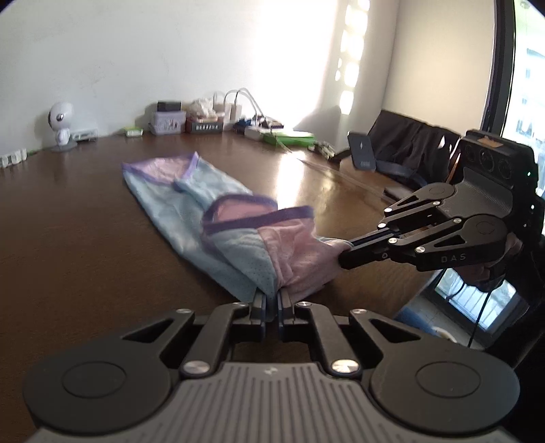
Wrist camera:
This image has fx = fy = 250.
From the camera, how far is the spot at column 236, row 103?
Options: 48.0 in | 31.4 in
31.4 in
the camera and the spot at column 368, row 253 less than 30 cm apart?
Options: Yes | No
Yes
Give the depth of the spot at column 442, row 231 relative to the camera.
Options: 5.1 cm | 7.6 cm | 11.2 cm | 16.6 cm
16.6 cm
